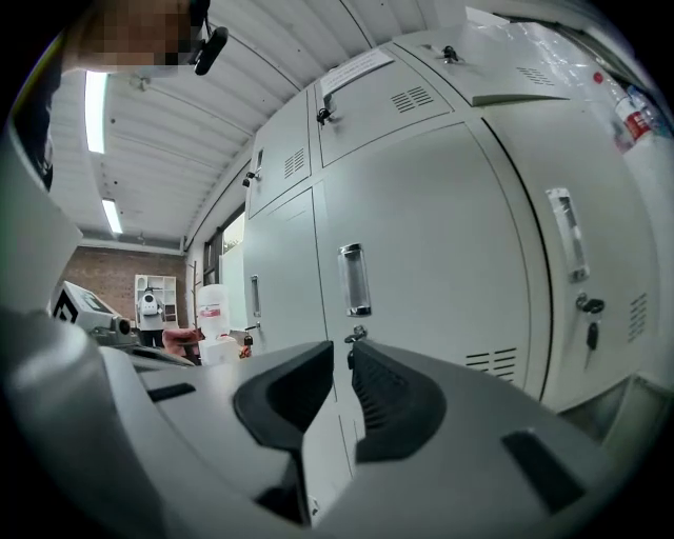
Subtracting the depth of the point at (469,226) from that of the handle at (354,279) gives 80 mm.
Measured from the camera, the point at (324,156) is 294 mm away.
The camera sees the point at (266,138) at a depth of 457 mm.
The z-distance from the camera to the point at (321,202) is 286 mm.
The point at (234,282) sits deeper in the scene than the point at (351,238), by 1931 mm.
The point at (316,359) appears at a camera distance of 83 mm.
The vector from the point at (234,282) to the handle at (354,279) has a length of 2551 mm.
